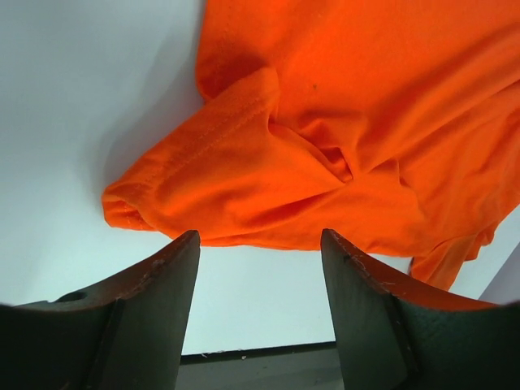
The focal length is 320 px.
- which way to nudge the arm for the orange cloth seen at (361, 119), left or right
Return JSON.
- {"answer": "right"}
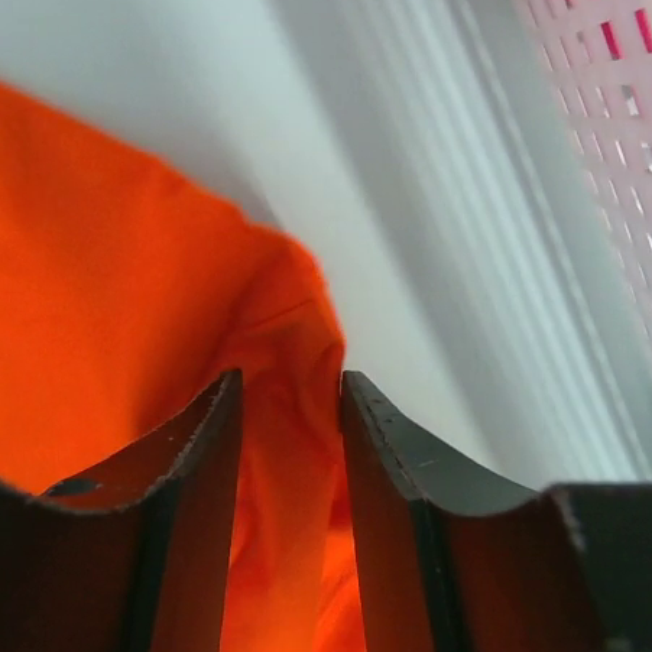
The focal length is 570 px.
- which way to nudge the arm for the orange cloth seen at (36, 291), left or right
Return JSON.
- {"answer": "left"}
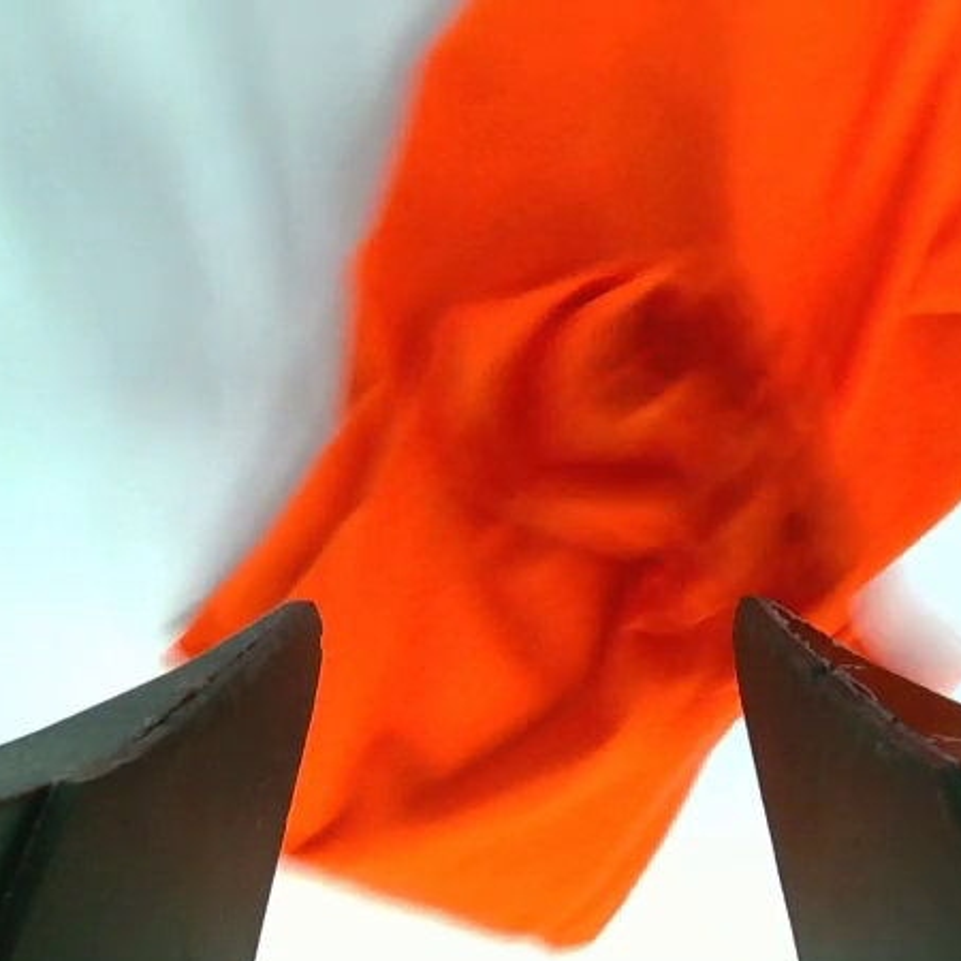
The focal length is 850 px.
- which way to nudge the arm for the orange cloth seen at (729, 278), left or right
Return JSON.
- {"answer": "right"}
